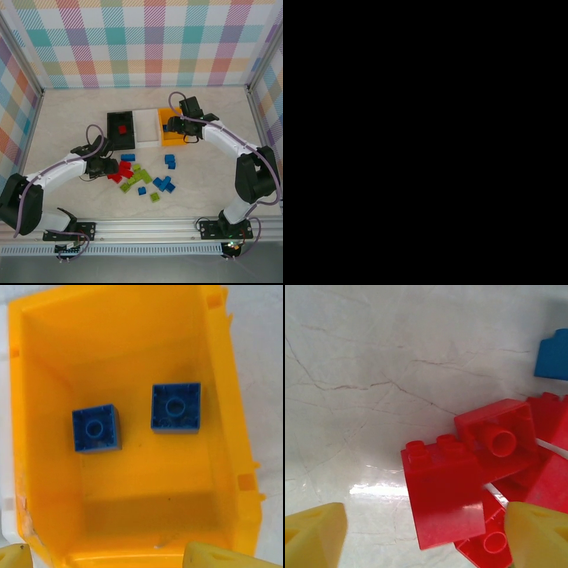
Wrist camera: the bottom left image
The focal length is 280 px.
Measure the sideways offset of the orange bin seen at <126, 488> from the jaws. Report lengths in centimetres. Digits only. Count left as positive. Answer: -1.6
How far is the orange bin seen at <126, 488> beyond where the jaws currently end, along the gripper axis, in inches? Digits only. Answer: 4.4
